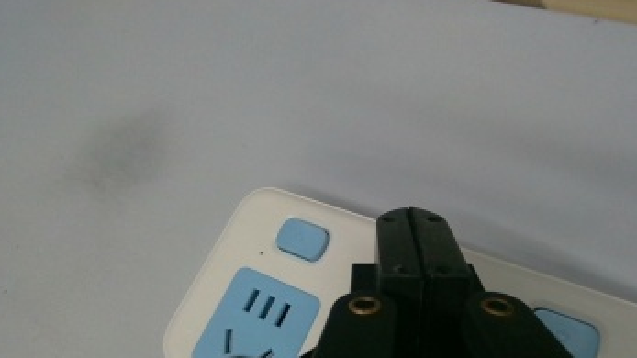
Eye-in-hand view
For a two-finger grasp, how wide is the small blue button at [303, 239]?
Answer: 1.3 cm
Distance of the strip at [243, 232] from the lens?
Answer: 14.4 cm
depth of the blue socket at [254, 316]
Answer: 12.9 cm
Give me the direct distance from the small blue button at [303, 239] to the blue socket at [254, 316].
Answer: 3.0 cm
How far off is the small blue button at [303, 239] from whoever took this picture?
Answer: 13.7 cm
